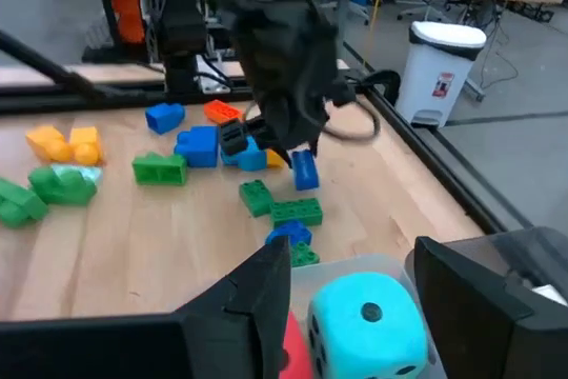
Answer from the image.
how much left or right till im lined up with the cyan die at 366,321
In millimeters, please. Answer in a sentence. Compared with the fingertips, the cyan die at 366,321 sits off to the side by 22 millimeters right.
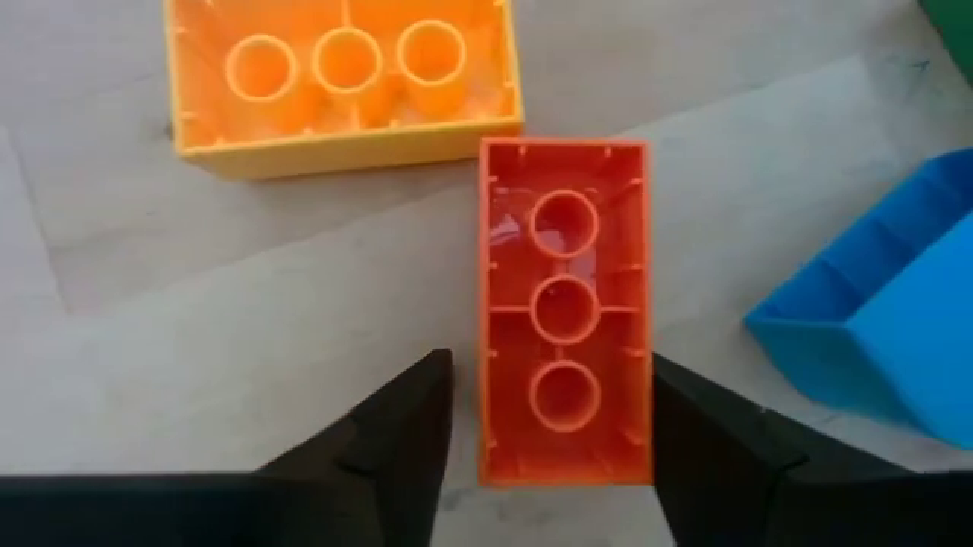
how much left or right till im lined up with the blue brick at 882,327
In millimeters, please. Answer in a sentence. Compared with the fingertips, the blue brick at 882,327 sits off to the side by 58 millimeters right.
